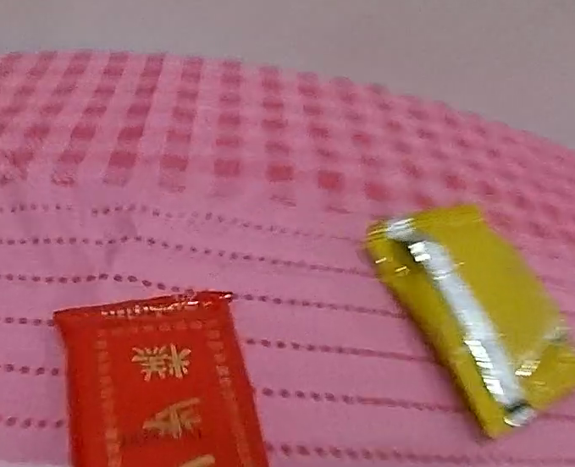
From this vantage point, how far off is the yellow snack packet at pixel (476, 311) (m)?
About 0.195 m.
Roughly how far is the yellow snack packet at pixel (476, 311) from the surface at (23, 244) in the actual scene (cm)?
Best guess: 18.4 cm.
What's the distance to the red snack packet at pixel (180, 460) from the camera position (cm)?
12.6 cm or so.
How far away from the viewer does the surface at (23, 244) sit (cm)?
Depth: 19.3 cm.
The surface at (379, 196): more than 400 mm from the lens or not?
No.
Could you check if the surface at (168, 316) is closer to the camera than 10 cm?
No.
